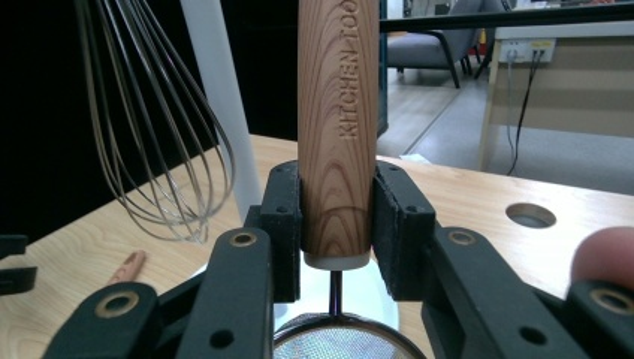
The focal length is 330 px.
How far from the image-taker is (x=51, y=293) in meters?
0.347

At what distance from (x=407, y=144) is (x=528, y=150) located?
651mm

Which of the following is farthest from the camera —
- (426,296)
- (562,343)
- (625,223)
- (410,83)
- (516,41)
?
(410,83)

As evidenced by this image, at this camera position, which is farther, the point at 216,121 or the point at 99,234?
the point at 99,234

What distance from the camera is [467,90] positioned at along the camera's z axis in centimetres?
275.9

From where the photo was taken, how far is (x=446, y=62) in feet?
9.076

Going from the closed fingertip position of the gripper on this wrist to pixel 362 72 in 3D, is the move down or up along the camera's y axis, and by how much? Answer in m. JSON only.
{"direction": "up", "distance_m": 0.039}

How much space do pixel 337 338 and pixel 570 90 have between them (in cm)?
147.8

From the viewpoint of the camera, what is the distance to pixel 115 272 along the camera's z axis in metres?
0.342

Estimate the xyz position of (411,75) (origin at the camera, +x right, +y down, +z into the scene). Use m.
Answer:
(1.020, -1.107, 3.419)

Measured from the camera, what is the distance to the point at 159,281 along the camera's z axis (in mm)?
342

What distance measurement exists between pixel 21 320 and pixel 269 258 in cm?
39.5

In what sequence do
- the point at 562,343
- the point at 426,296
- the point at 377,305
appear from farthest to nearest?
the point at 377,305, the point at 426,296, the point at 562,343

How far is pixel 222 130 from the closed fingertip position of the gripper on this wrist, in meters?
0.109

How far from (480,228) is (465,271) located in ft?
1.109

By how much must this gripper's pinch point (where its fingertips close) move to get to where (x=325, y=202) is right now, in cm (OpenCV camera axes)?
(-0.6, -0.2, -1.7)

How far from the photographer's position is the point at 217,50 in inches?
6.75

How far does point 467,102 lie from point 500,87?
1302 mm

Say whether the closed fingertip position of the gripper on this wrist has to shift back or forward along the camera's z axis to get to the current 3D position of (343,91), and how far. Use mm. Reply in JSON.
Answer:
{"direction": "back", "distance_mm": 20}

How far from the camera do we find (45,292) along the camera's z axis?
0.350 metres

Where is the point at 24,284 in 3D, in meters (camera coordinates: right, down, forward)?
(-0.275, 0.099, 0.305)

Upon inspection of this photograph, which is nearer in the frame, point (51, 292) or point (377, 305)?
point (377, 305)

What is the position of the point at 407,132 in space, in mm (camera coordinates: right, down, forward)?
(614, -320, 2164)

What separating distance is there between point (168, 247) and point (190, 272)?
6.3 cm

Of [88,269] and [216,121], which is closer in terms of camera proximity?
[216,121]

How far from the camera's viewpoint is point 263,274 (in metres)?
0.063

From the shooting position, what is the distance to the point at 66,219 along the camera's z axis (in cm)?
99.9
